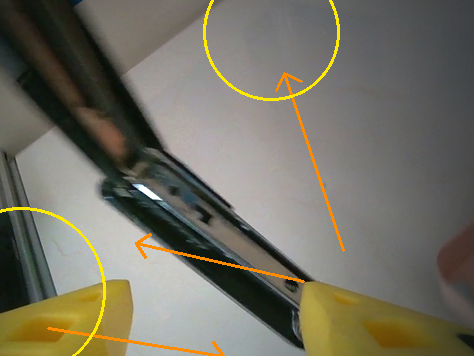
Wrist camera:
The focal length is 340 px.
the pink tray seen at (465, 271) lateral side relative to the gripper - right
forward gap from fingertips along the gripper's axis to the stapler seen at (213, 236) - 0.041 meters
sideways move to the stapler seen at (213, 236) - 0.001 meters left
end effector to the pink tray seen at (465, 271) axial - 0.112 meters
